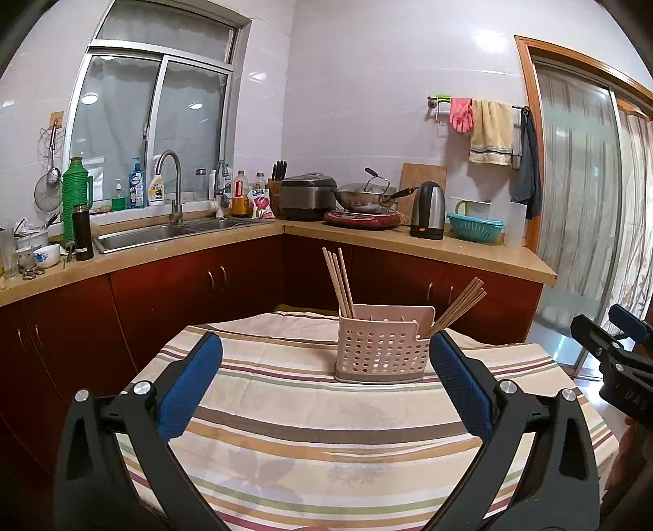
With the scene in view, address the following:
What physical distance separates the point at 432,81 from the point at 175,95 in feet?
5.188

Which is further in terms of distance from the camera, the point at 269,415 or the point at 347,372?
the point at 347,372

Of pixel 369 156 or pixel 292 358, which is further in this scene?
pixel 369 156

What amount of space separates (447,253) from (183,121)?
65.26 inches

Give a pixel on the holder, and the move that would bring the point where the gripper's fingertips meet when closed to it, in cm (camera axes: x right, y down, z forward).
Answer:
(380, 347), offset (9.5, 11.5, 29.8)

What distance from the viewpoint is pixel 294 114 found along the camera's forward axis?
1657 millimetres

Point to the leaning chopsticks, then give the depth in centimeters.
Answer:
[459,302], 39.0 centimeters

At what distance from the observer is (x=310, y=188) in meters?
1.211

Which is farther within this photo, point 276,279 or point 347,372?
point 276,279

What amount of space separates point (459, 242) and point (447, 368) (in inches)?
39.55

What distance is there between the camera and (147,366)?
413 mm

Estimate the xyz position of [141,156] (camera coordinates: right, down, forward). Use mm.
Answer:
(-1052, -612, 1045)

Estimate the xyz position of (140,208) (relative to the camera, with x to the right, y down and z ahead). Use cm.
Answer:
(-95.4, -28.4, 100.7)

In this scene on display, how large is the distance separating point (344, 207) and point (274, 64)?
139.5 cm

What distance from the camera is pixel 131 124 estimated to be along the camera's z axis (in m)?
0.929

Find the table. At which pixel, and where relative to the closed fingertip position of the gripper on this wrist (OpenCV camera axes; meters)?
(286, 429), offset (-0.065, 0.229, 0.205)

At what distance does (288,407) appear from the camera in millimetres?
384

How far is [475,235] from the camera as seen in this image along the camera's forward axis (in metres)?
0.975

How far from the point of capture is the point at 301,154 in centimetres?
169.4

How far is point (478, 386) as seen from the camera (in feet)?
0.229
